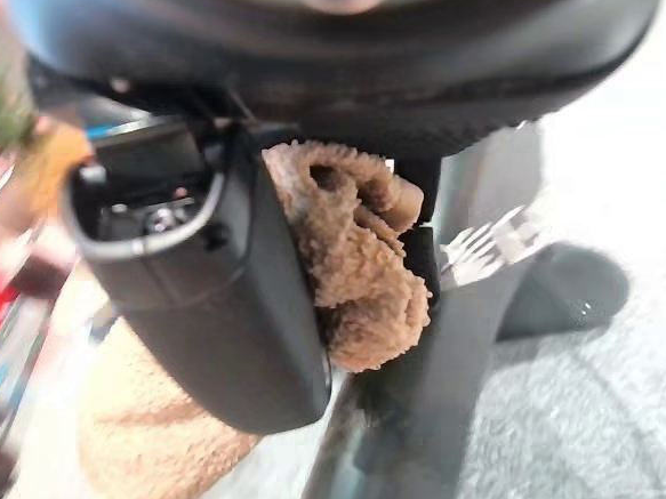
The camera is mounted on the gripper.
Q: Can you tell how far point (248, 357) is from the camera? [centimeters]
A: 7.0 cm
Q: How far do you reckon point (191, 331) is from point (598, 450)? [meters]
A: 0.247 m
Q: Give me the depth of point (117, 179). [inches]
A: 2.3 in
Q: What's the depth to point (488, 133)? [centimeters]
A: 6.8 cm
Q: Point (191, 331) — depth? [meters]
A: 0.062 m
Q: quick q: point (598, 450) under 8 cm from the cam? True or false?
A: false
